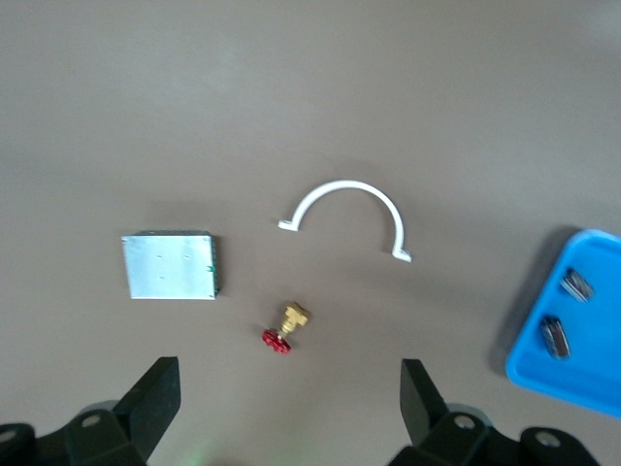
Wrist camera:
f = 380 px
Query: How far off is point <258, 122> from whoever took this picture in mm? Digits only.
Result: 541
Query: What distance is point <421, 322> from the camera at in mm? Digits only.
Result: 603
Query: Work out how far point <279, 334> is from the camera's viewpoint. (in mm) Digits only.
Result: 596
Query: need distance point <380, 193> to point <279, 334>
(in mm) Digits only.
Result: 269
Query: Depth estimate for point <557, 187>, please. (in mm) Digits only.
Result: 545
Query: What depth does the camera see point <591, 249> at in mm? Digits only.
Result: 561
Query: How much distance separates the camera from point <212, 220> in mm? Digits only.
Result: 578
